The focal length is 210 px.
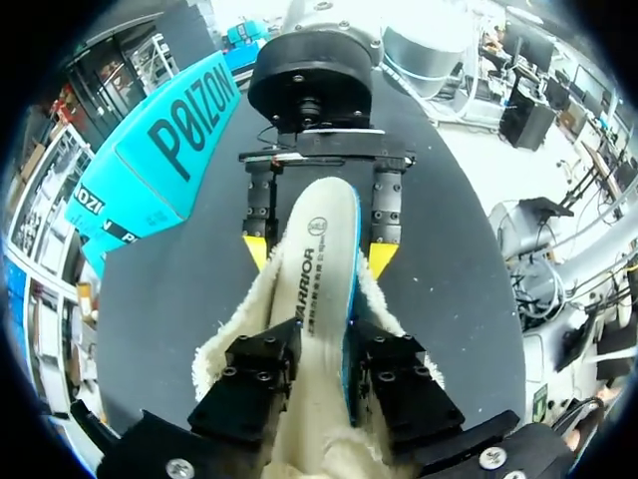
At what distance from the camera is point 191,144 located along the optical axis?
0.245 metres

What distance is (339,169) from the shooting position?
0.236 m

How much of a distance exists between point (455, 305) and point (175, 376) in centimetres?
29.4

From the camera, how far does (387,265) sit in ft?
0.595

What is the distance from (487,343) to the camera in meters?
0.136

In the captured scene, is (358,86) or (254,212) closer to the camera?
(358,86)

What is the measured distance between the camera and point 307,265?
13.6cm

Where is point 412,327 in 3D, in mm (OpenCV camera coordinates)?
(73, 69, 156)

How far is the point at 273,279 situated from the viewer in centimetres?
14.0

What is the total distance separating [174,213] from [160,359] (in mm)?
185

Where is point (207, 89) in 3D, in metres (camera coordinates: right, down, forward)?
(-0.214, -0.287, 0.262)

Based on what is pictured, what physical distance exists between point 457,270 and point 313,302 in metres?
0.141

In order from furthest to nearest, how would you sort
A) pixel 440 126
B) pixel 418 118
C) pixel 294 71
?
pixel 440 126
pixel 418 118
pixel 294 71

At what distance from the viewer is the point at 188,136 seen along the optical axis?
0.236 meters

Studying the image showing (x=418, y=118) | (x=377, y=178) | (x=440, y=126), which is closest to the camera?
(x=377, y=178)

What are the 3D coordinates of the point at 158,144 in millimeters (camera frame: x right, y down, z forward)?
(-207, -126, 177)

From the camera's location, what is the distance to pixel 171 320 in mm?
182

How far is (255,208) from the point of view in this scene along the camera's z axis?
6.03 inches

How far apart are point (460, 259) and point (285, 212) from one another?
185 millimetres

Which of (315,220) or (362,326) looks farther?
(315,220)

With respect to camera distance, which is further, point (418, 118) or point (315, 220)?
point (418, 118)

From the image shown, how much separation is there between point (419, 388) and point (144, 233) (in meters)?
0.371

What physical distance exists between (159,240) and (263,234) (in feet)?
0.682
